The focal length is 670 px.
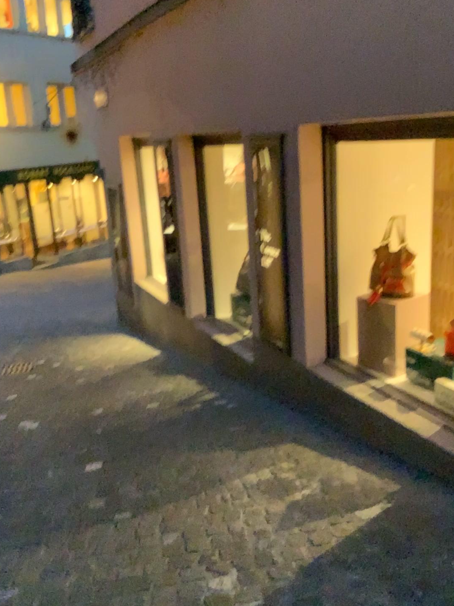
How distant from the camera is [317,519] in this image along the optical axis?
2.85 meters

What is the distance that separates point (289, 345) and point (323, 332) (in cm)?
26

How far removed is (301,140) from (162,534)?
2.35 meters

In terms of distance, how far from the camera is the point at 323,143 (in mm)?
3948

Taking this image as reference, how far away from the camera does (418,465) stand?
128 inches

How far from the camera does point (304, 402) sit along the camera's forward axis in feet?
14.7

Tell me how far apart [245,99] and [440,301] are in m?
1.90

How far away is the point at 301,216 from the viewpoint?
4.11 meters

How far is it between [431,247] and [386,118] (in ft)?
5.08

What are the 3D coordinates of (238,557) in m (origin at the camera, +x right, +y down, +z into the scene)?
(0.05, 0.99, 2.61)

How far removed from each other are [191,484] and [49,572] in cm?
90

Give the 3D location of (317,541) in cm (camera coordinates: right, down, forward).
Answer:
(36, 95, 266)

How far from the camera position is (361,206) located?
13.9 feet

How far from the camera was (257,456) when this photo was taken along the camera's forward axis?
366 centimetres

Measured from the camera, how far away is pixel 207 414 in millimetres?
4487

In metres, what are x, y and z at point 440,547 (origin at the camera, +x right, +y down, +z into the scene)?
(0.80, 0.91, 2.51)

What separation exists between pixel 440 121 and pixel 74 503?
2462 mm

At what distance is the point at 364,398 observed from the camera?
149 inches
